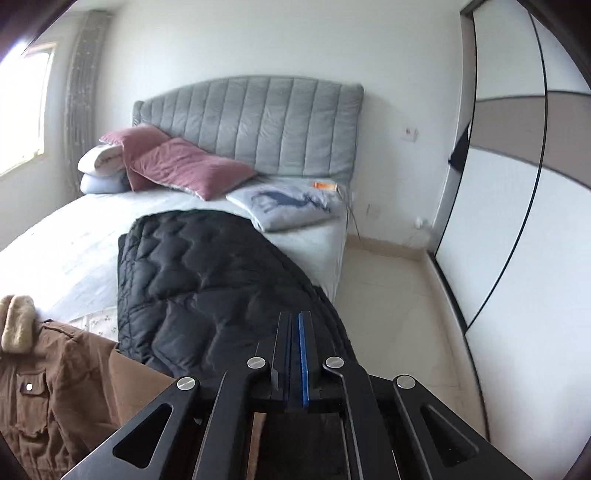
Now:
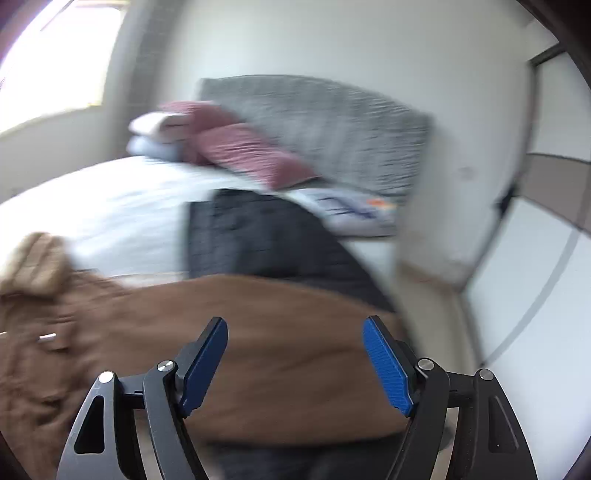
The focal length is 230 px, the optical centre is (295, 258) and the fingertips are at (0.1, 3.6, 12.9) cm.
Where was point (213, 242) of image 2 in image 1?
[126, 274]
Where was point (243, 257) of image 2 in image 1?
[145, 285]
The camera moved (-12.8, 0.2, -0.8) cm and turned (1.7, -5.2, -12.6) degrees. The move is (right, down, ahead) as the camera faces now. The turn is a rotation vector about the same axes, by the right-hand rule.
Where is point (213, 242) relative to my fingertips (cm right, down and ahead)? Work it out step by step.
Same point in image 1: (126, 274)
Lens distortion: too large to triangulate
Estimated depth ≈ 35.2 cm
Right of the camera ≈ -13.2 cm
Down from the camera ≈ -2.7 cm
Offset = (right, down, depth) - fingertips = (-13.2, -2.7, 35.2) - (0.1, 3.6, 12.9) = (-13.3, -6.3, 22.3) cm
Would the fingertips close on that exact spot? no
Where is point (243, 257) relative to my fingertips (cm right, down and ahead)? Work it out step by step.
Same point in image 1: (145, 285)
Lens distortion: too large to triangulate
Estimated depth ≈ 31.8 cm
Right of the camera ≈ -7.4 cm
Down from the camera ≈ -0.2 cm
Offset = (right, down, depth) - fingertips = (-7.4, -0.2, 31.8) - (0.1, 3.6, 12.9) = (-7.5, -3.8, 18.9) cm
Would the fingertips close on that exact spot? no
